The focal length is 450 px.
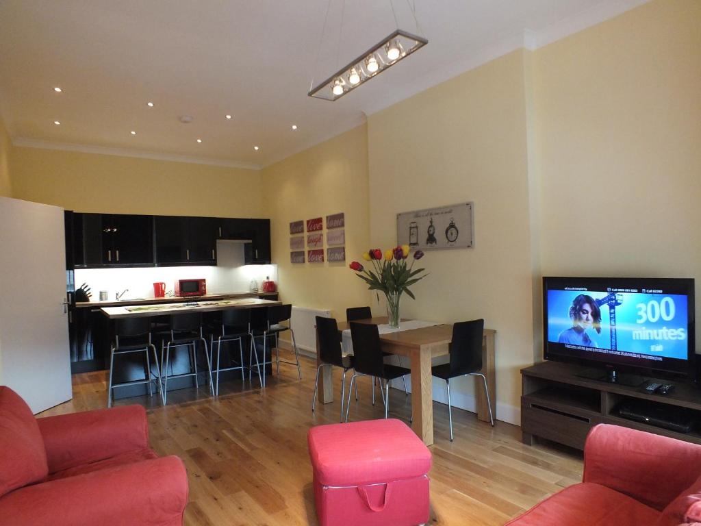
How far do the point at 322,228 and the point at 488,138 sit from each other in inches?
118

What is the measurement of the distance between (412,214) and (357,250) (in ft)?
4.21

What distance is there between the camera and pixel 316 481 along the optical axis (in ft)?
7.72

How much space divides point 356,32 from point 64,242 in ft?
12.1

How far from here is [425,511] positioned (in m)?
2.30

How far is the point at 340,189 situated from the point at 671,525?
5115 millimetres

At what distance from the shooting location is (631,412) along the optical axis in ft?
9.16

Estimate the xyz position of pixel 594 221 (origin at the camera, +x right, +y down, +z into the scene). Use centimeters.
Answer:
(179, -30, 331)

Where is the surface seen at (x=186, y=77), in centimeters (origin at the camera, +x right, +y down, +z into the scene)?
(-154, -174, 425)

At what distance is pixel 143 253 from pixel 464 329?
5174 mm

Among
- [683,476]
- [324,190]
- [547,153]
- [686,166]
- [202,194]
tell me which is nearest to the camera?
[683,476]

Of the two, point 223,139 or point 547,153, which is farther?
point 223,139

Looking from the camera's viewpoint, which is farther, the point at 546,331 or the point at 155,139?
the point at 155,139

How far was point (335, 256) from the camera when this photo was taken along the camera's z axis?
607cm

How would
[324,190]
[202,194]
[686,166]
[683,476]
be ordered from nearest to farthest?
[683,476], [686,166], [324,190], [202,194]

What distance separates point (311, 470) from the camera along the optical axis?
303 cm

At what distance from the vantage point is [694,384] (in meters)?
2.80

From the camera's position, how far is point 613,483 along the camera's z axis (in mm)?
1804

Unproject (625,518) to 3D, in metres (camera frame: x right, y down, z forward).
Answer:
(0.98, 0.91, 1.61)

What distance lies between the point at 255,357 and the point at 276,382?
1.45ft

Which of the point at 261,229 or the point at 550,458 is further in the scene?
the point at 261,229

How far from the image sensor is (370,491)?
7.28ft

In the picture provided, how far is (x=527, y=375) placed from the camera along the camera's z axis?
10.8 feet
